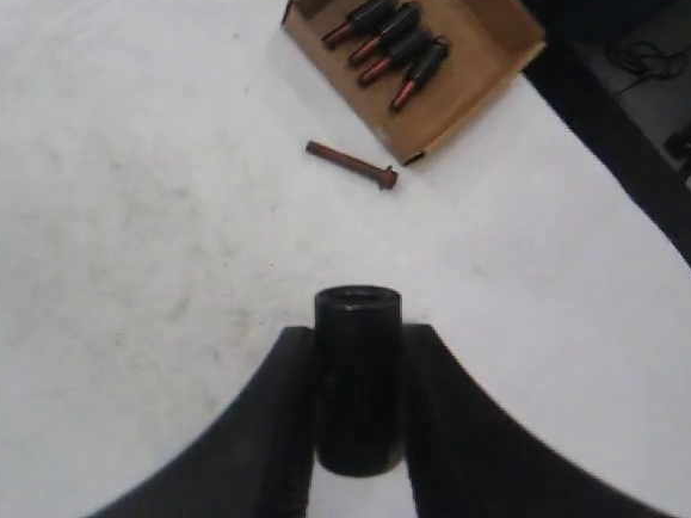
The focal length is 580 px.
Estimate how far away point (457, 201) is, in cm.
48.4
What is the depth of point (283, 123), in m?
0.45
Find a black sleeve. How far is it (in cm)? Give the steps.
Location: (358, 387)
Endpoints: (358, 285), (358, 476)
Size in pixels = 476 - 285 = 191 px
Actual size ~ 3.5 cm
Depth = focal length * actual size / size in pixels = 580 * 3.5 / 191 = 10.6 cm
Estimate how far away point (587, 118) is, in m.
0.54
